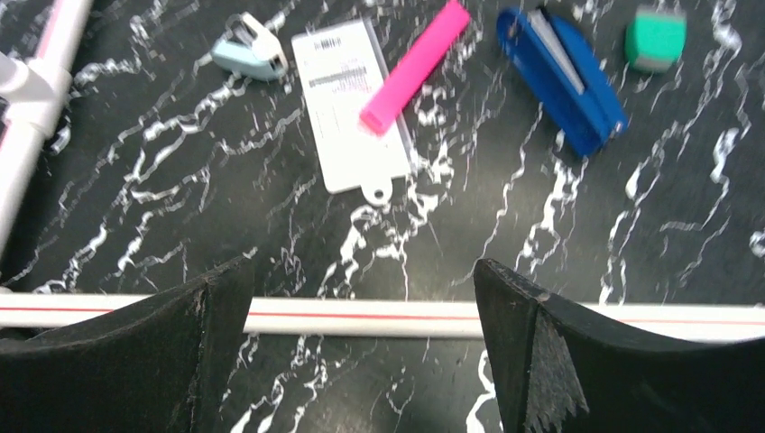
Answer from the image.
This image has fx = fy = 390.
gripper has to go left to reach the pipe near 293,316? Yes.
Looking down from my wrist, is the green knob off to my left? No.
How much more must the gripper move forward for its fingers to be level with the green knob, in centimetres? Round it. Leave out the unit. 26
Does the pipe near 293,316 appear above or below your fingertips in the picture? Below.
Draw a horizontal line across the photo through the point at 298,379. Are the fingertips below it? No.
